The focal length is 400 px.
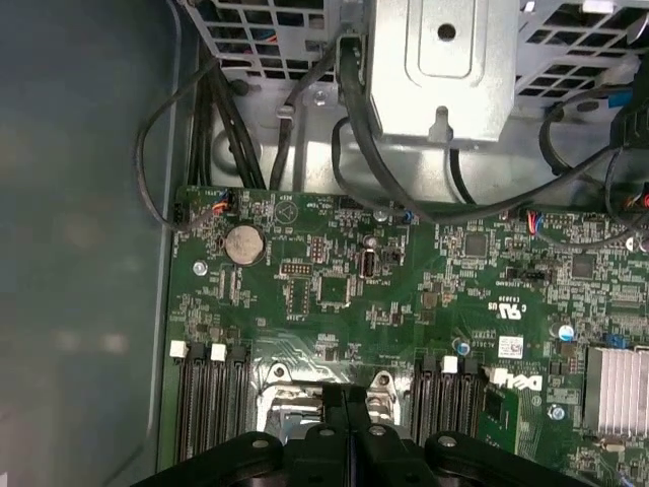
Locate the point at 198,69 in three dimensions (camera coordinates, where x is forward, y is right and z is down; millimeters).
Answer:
(201, -62, -90)

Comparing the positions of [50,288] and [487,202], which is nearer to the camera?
[50,288]

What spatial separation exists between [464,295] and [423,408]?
0.207ft

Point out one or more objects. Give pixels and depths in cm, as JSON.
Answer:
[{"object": "board", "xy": [335, 293], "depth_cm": 21.5}]

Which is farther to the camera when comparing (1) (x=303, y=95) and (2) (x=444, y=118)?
(1) (x=303, y=95)

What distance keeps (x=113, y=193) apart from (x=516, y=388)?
21.7 centimetres

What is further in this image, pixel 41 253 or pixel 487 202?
pixel 487 202

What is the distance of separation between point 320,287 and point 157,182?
98 mm

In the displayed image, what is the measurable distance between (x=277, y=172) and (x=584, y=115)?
0.180 meters

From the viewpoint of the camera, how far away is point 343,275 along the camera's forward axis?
0.704 feet

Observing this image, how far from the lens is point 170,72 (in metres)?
0.203

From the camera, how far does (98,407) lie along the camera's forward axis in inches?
6.27

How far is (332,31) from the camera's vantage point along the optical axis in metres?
0.170

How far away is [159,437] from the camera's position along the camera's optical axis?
0.701 feet

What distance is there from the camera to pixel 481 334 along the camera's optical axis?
213mm

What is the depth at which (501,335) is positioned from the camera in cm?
21.3

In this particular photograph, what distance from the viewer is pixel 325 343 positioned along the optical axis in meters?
0.214

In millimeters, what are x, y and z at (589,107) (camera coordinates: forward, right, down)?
(225, 151, -80)
